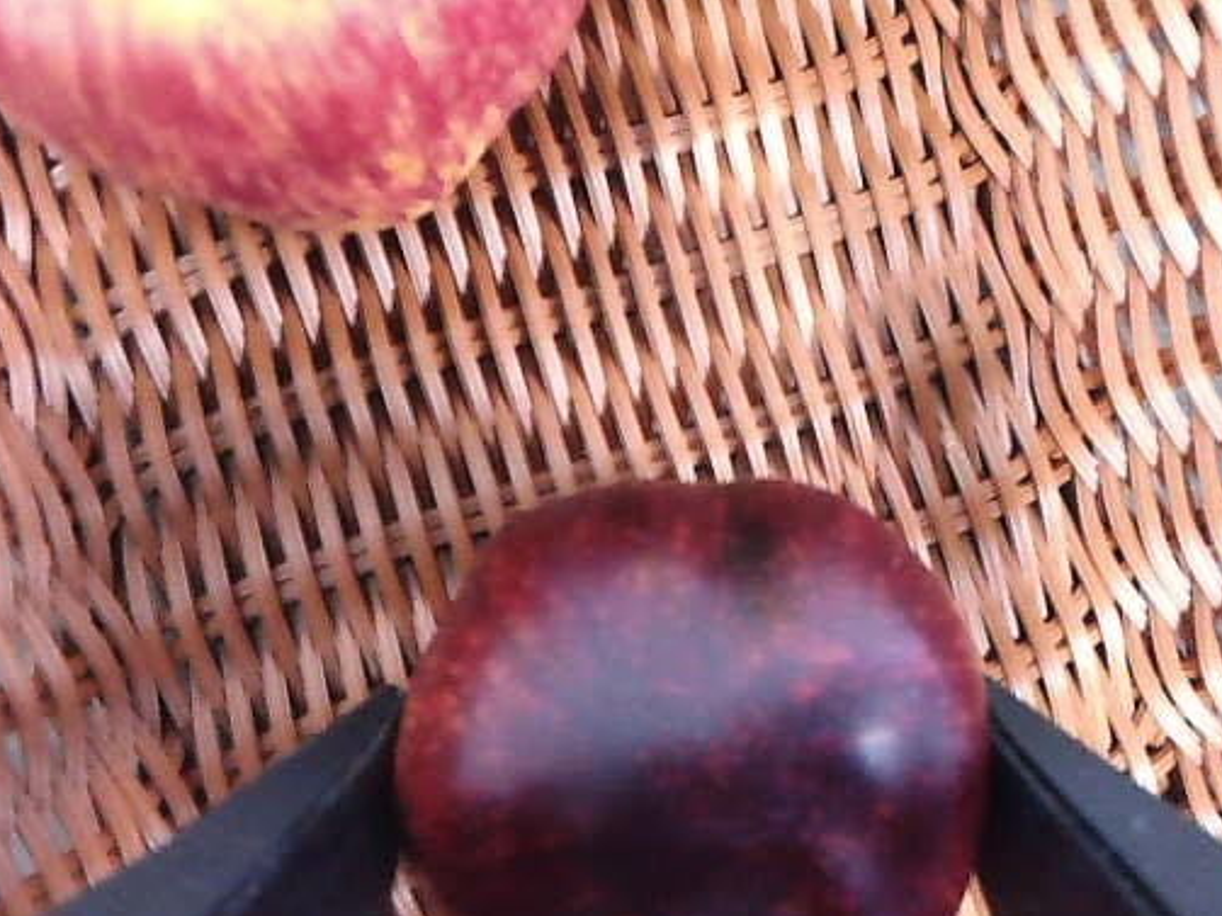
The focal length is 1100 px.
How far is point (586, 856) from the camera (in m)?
0.092
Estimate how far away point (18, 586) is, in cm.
13.4
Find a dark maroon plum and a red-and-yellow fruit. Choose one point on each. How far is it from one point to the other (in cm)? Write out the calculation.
Dark maroon plum: pixel (688, 773), depth ≈ 9.2 cm
Red-and-yellow fruit: pixel (285, 42), depth ≈ 9.5 cm
Difference across the image ≈ 7.1 cm
Depth difference = 9.5 - 9.2 = 0.3 cm
Total distance = √(difference across the image² + depth difference²) = √(7.1² + 0.3²) = 7.1 cm
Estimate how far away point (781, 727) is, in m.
0.093
